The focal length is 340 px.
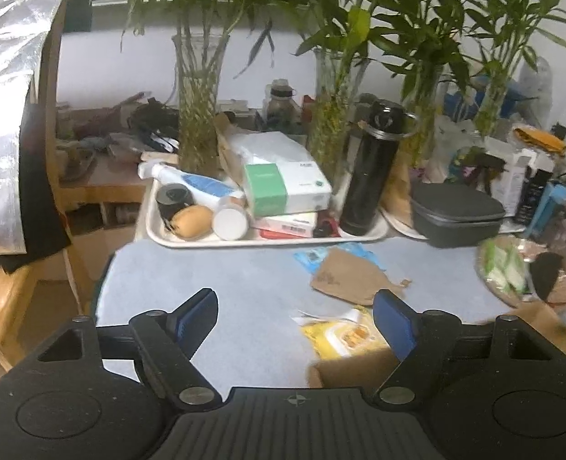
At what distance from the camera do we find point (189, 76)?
0.524m

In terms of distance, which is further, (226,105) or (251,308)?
(226,105)

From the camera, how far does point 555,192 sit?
58.8 centimetres

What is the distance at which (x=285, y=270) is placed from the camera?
49.8 centimetres

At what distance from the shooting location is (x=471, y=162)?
2.288ft

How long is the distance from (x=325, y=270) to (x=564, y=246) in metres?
0.514

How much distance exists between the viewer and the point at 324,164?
65.1cm

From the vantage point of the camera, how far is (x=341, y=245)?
0.547 m

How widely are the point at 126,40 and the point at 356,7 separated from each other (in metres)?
0.807

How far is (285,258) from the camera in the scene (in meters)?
0.520

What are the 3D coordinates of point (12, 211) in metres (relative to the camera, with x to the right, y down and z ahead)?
(-0.410, -0.024, 0.388)

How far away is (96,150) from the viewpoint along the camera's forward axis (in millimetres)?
872

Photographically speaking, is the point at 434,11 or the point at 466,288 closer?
the point at 466,288

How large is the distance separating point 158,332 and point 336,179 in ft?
1.998

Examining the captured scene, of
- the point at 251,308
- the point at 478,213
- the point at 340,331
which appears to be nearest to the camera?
the point at 340,331

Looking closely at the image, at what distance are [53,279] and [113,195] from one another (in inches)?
16.64

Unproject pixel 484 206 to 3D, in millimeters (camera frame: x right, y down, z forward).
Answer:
(404, -44, 589)
